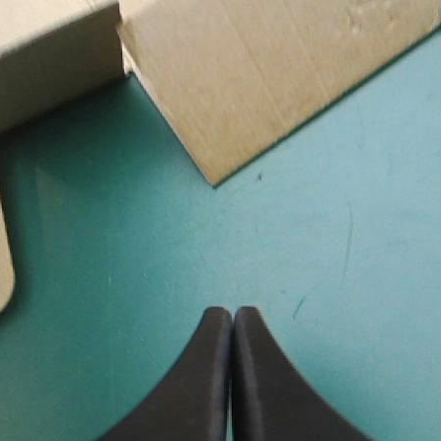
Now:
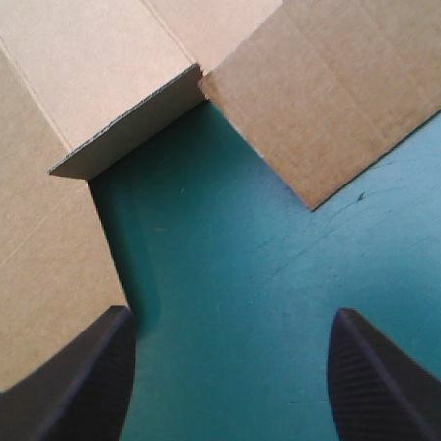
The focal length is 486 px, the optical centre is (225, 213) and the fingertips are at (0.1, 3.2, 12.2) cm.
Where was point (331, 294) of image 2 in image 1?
[223, 267]
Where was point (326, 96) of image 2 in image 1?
[235, 66]
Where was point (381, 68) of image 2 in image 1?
[285, 48]
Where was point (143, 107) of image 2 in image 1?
[59, 34]
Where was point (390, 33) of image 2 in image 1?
[295, 14]
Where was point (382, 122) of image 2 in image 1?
[283, 103]
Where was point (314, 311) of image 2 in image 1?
[205, 284]
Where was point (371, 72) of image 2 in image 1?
[276, 50]
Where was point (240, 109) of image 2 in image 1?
[154, 63]
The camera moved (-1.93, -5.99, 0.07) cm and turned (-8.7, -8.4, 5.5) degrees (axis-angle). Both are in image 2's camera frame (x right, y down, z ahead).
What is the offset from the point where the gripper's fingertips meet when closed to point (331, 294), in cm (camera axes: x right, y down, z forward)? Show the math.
Same point in image 1: (223, 267)
Lens distortion: small
Without the rotation = (223, 267) rotated by (8.7, 8.4, -5.5) degrees = (296, 190)
Parallax in y = 190 - 294 = -104 px
Pixels from centre = 190 - 213 = -23 px
Depth = (focal length · move down - pixels from centre · move ahead) / parallax = (486 · (-5.99) - (-23) · 0.07) / (-104) = (-2911.14 - (-1.61)) / (-104) = -2909.53 / (-104) = 28.0 cm
Right of the camera = (x - centre x) · depth / focal length = (331 - 225) · 28.0 / 486 = 6.1 cm
Down from the camera = (y - centre y) · depth / focal length = (294 - 213) · 28.0 / 486 = 4.7 cm
From the fingertips = (right, down, depth) - fingertips = (6.1, 4.7, 28.0) - (0.1, 3.2, 12.2) = (6.0, 1.5, 15.8) cm
Between the fingers? no
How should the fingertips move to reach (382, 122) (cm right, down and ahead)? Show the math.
Same point in image 1: (283, 103)
Lens distortion: small
Without the rotation = (283, 103) rotated by (8.7, 8.4, -5.5) degrees = (346, 8)
Parallax in y = 8 - 122 = -114 px
Pixels from centre = 8 - 213 = -205 px
Depth = (focal length · move down - pixels from centre · move ahead) / parallax = (486 · (-5.99) - (-205) · 0.07) / (-114) = (-2911.14 - (-14.35)) / (-114) = -2896.79 / (-114) = 25.4 cm
Right of the camera = (x - centre x) · depth / focal length = (382 - 225) · 25.4 / 486 = 8.2 cm
Down from the camera = (y - centre y) · depth / focal length = (122 - 213) · 25.4 / 486 = -4.8 cm
From the fingertips = (right, down, depth) - fingertips = (8.2, -4.8, 25.4) - (0.1, 3.2, 12.2) = (8.1, -8.0, 13.2) cm
Between the fingers? no
